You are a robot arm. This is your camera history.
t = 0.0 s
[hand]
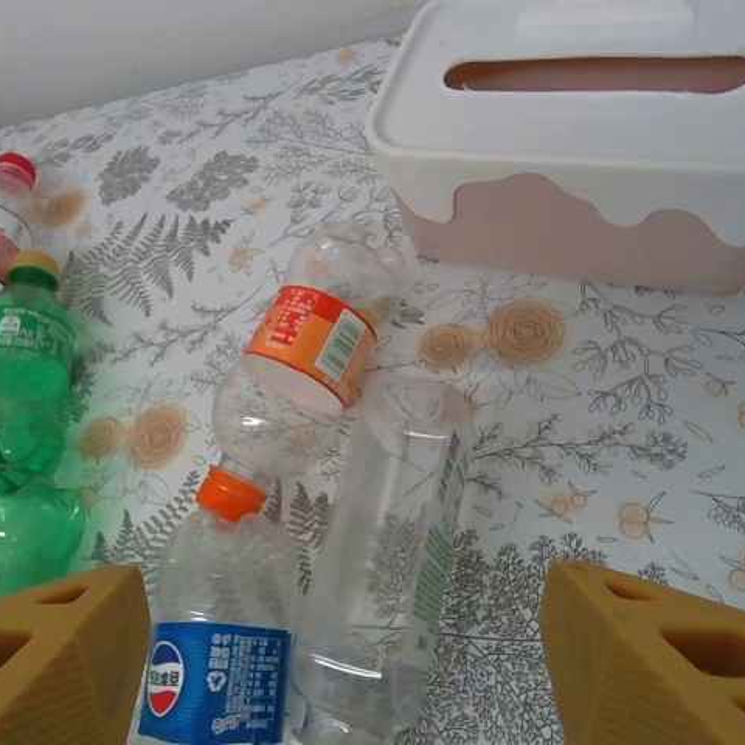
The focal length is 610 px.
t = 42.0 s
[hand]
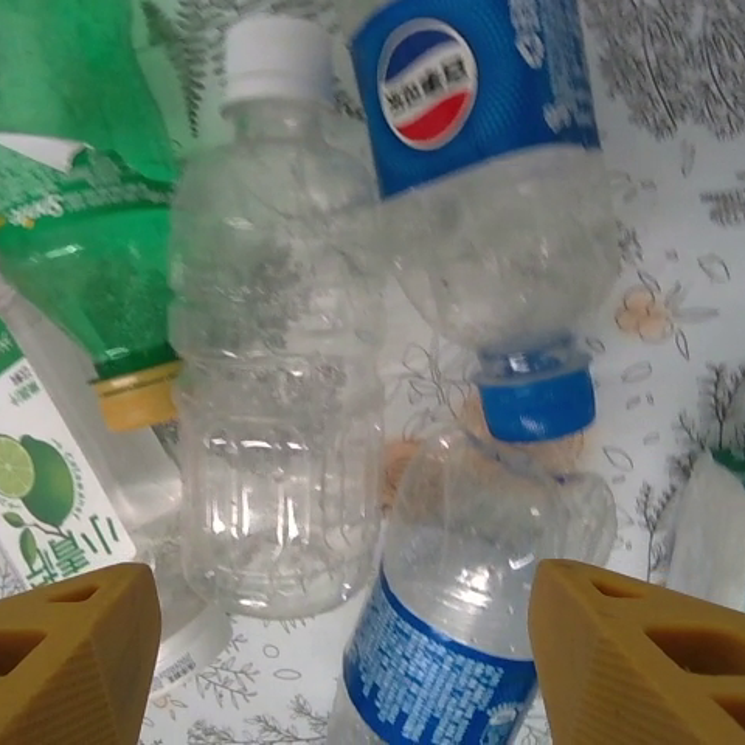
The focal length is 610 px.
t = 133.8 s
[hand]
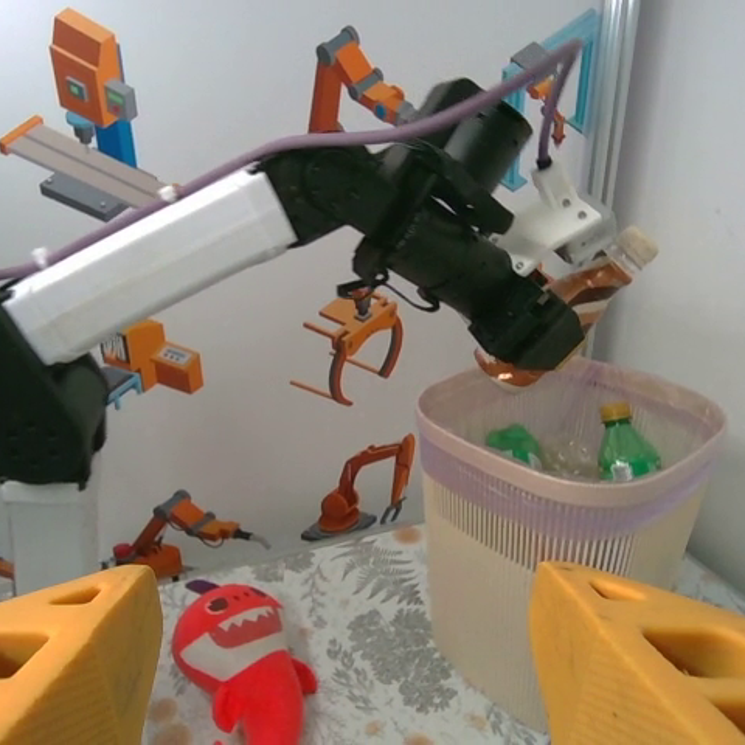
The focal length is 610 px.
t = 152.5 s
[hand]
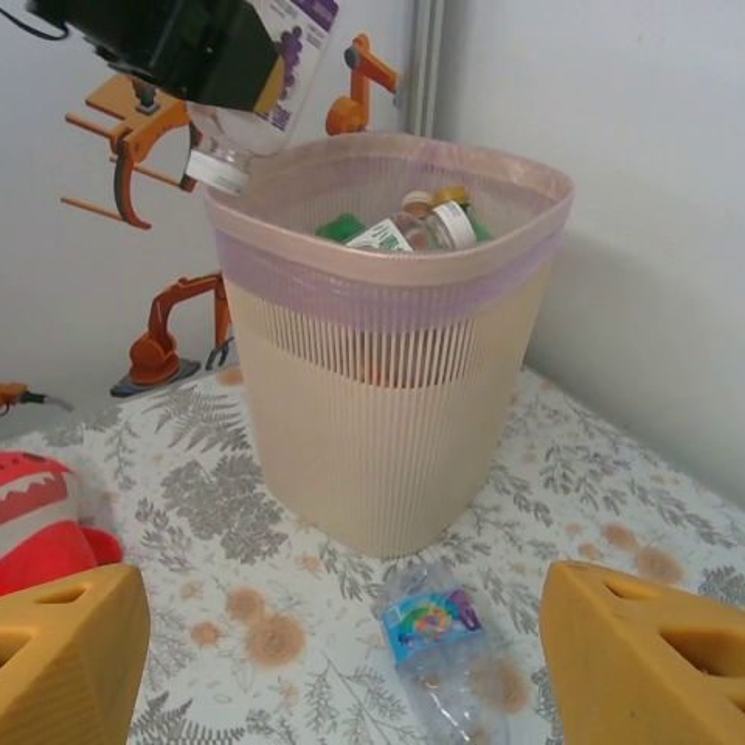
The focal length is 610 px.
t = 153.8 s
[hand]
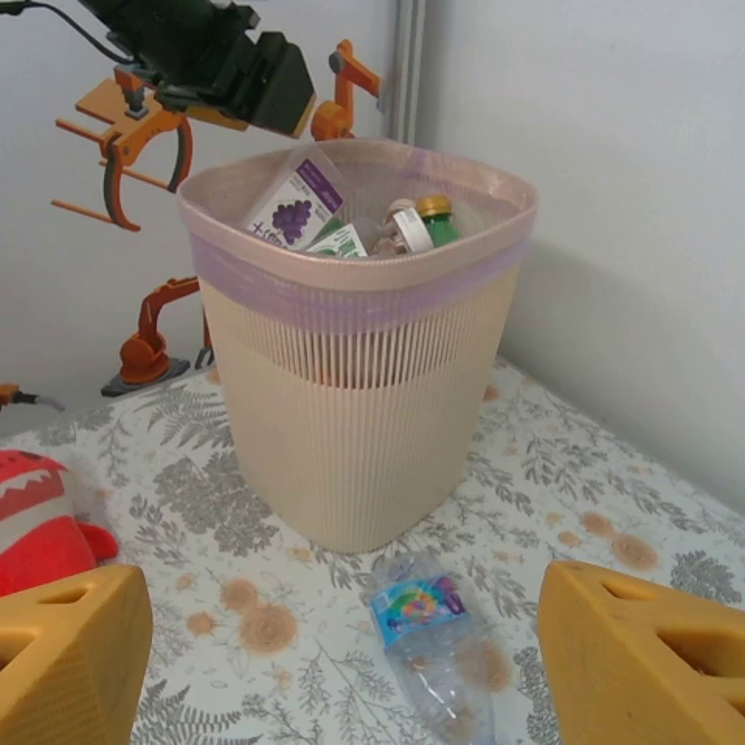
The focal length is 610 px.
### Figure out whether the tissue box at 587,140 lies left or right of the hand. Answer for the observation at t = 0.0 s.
Right.

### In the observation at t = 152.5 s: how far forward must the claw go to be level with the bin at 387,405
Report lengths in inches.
12.3in.

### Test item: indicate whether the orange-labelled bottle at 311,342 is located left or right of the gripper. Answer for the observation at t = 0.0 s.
Left.

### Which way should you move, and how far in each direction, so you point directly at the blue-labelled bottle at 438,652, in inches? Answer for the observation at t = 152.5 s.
2.6in right / 11.5in down.

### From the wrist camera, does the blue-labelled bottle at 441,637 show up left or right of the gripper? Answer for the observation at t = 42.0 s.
Right.

